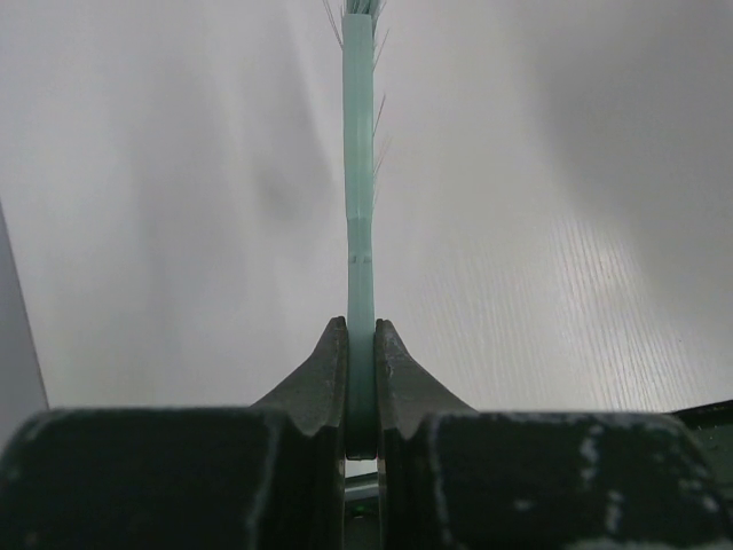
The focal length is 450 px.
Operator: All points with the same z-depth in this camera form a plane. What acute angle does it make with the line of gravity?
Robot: 82 deg
